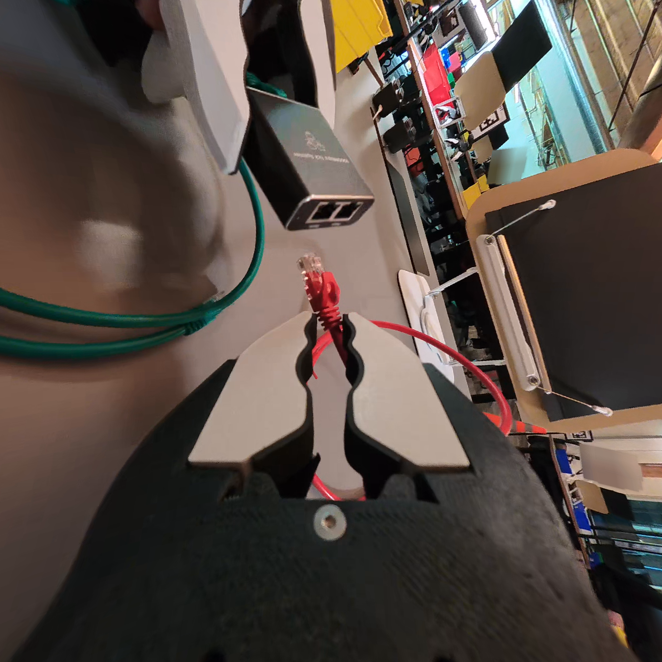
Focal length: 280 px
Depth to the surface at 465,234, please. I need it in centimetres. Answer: Maybe 185.5 centimetres.
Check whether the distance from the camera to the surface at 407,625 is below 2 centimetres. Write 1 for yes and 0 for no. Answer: 0
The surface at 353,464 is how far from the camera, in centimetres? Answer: About 7.8 centimetres from the camera.
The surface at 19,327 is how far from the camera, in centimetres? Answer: 11.1 centimetres from the camera.
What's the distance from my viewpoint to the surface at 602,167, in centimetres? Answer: The surface at 602,167 sits about 36.3 centimetres away.
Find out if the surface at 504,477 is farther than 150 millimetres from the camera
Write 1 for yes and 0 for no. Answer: 0
